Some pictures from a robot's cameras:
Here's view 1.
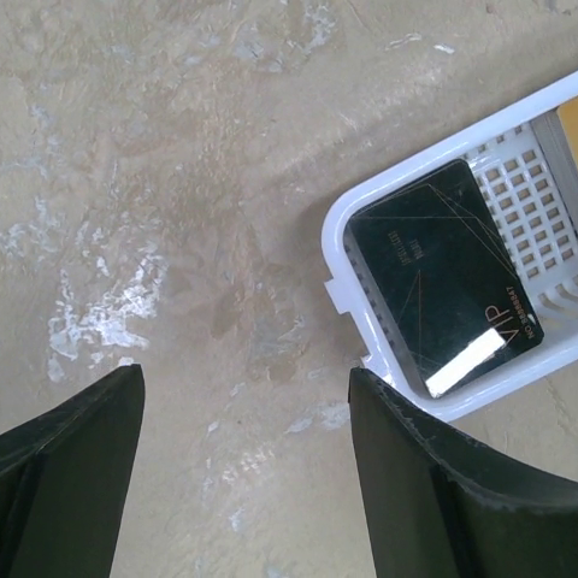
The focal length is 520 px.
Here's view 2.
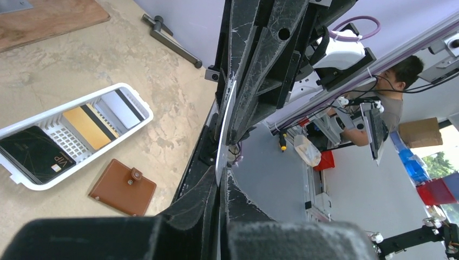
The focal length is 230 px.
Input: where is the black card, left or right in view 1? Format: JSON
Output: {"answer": "right"}
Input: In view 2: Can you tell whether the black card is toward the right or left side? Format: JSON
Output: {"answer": "left"}
